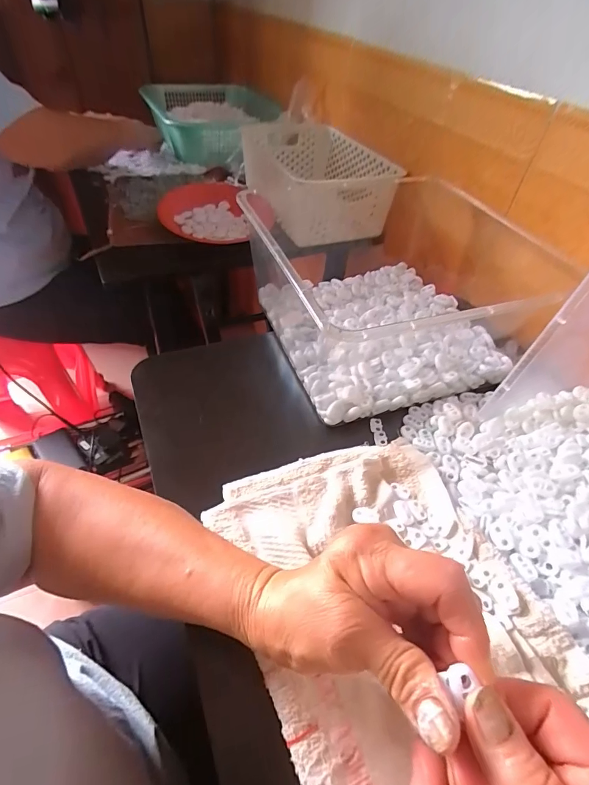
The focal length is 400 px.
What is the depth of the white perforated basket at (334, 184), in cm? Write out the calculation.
Edge pixels: (245, 173), (405, 173)
Actual size ~ 31.9 cm
Size in pixels = 405 - 245 = 160 px
Depth = focal length * actual size / size in pixels = 400 * 31.9 / 160 = 79.8 cm
